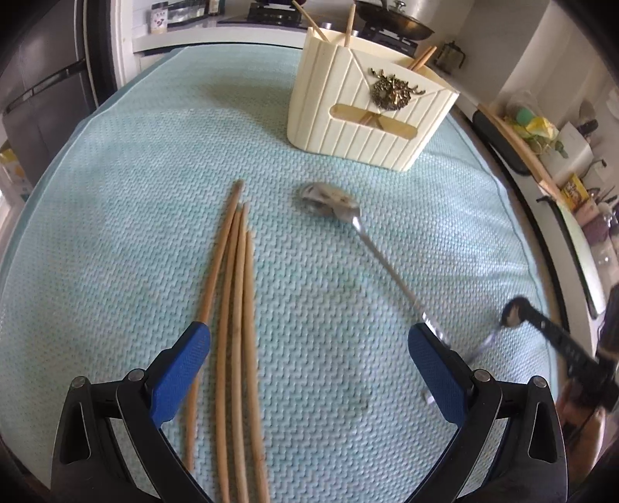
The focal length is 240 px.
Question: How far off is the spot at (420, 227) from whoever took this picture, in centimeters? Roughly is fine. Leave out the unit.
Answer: 23

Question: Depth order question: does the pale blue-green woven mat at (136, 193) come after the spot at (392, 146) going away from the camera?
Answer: no

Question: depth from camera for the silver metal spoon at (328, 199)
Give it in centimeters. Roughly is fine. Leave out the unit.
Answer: 21

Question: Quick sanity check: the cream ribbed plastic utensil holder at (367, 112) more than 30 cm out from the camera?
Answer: no

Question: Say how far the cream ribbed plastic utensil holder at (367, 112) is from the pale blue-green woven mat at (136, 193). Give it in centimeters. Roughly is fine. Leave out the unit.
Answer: 24

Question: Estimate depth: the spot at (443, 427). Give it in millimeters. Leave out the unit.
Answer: 137

